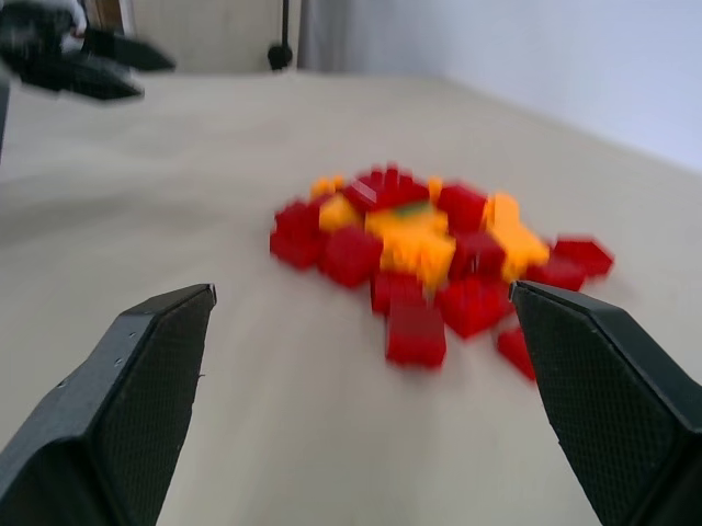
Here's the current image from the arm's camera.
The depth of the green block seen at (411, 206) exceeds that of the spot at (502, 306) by 6.4 cm.
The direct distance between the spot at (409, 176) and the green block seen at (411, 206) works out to 2.3 cm.
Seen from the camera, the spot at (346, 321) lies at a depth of 25.9 cm.
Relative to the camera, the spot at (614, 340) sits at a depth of 6.8 cm.
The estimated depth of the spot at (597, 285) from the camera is 32.3 cm.
